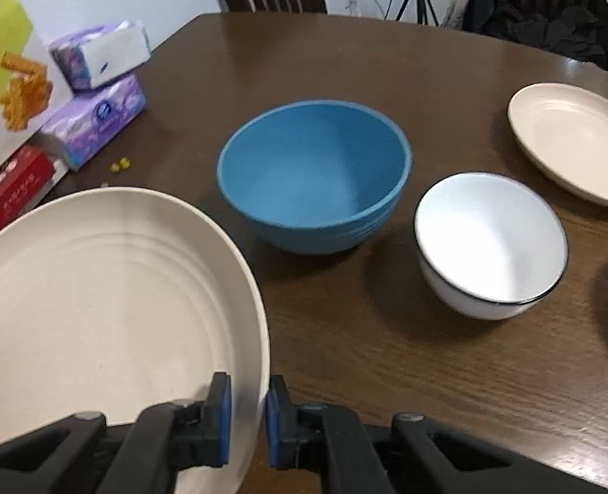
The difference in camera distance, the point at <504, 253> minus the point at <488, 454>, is 26.5 cm.
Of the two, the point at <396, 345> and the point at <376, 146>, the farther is the point at <376, 146>.
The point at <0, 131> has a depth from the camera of 41.4 cm.
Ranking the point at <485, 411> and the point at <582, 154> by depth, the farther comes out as the point at <582, 154>.
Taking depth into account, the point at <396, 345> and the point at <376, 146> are 16.9 cm apart.
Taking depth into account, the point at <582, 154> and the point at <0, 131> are 66.3 cm apart.
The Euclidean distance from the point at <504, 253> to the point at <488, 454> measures 29.7 cm.
